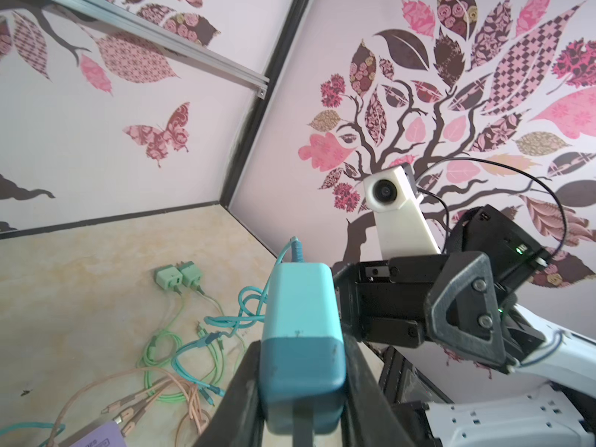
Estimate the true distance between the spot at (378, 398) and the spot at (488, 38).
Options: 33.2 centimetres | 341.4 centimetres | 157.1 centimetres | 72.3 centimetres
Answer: 72.3 centimetres
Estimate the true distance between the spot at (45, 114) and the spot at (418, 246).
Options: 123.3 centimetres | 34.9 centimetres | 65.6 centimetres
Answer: 65.6 centimetres
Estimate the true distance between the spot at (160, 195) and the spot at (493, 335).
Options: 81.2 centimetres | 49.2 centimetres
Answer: 81.2 centimetres
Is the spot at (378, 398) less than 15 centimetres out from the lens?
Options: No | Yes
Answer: Yes
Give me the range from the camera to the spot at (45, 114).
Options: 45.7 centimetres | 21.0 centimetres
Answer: 45.7 centimetres
